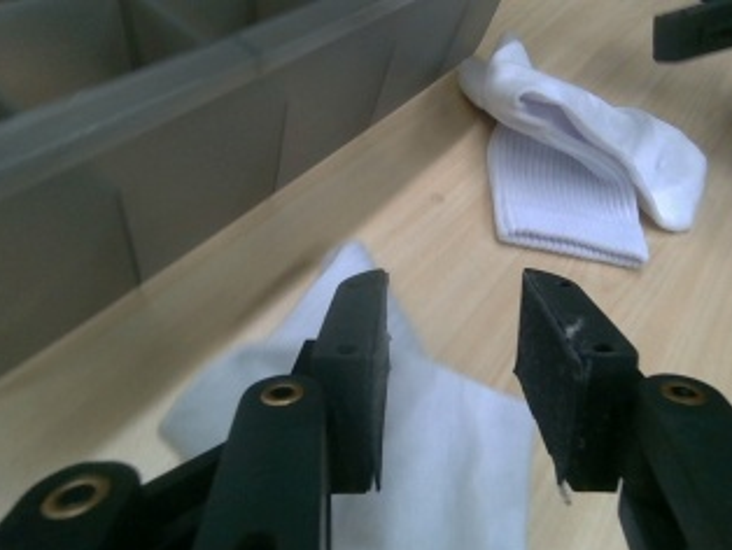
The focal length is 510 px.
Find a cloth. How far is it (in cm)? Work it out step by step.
Position in the image: (621, 161)
Edges: (521, 244), (601, 101)
Apparent size = sqrt((601 - 521)^2 + (244 - 101)^2) = 164 px
Real size ≈ 7.6 cm
Depth = focal length * real size / apparent size = 510 * 7.6 / 164 = 23.6 cm
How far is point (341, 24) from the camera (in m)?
0.138
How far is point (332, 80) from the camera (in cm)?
17.0
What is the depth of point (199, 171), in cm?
14.3
